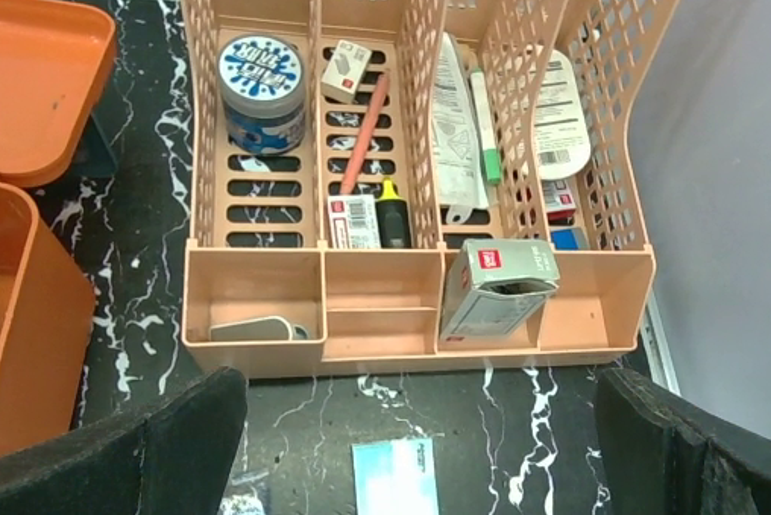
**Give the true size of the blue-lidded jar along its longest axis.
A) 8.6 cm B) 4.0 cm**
A

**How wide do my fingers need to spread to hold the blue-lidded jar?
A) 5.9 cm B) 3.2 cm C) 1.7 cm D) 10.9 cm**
A

